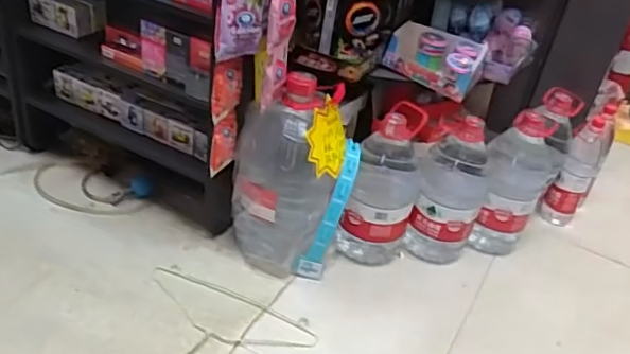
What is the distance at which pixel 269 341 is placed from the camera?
122.7 cm

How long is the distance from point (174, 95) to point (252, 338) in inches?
22.60

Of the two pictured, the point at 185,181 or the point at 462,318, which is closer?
the point at 462,318

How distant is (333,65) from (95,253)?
27.63 inches

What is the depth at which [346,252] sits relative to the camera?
4.744 ft

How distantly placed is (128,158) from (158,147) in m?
0.162

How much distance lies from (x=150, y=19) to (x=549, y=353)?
110.9 centimetres

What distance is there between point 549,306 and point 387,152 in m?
0.537

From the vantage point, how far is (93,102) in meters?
1.532

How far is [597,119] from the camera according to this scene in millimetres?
1538

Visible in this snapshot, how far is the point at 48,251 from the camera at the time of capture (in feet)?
4.607

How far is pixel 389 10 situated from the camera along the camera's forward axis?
1331mm

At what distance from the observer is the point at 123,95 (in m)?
1.532

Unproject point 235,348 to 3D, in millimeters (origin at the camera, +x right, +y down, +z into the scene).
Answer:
(-158, 343, 1207)

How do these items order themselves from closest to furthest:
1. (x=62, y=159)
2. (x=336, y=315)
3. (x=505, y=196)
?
(x=336, y=315) < (x=505, y=196) < (x=62, y=159)

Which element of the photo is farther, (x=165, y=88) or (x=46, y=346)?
(x=165, y=88)

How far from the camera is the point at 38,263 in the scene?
4.513 feet

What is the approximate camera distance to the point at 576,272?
1521 millimetres

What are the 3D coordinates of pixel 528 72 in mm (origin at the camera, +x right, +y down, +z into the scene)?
(558, -273, 1573)

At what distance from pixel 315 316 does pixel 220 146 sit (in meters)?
0.418

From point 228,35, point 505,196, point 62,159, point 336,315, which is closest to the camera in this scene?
point 228,35

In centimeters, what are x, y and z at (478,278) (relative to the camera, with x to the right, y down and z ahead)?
(39.9, 24.7, 146.7)

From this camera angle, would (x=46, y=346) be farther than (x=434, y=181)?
No
